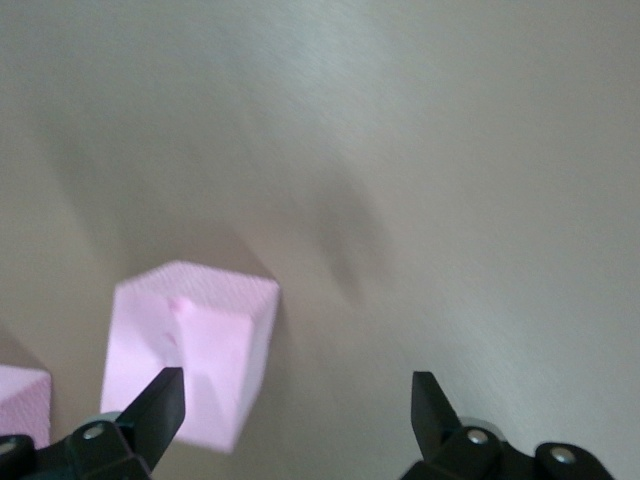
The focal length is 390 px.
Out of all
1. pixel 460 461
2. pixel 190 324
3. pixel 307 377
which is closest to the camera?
pixel 460 461

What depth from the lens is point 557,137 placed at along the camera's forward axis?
19.7 centimetres

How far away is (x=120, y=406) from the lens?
0.17 m

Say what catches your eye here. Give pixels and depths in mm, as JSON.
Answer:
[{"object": "pink cube", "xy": [190, 350], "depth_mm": 161}]

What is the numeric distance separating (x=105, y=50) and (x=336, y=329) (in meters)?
0.20

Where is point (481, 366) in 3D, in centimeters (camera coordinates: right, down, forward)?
(8.8, 6.8, 21.4)

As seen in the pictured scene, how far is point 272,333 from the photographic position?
0.723ft

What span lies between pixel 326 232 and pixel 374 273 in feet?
0.11

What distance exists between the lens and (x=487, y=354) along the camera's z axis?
8.38 inches

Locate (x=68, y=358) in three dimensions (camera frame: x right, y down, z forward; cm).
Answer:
(-15.3, 6.9, 23.1)

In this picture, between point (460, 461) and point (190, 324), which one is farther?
point (190, 324)

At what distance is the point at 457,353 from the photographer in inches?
8.43

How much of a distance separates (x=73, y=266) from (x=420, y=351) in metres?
0.20

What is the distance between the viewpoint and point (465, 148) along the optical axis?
0.659ft

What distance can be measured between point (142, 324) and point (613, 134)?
9.54 inches

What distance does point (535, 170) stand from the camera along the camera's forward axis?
20.0 centimetres

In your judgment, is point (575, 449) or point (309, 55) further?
point (309, 55)

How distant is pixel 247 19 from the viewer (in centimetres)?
20.1
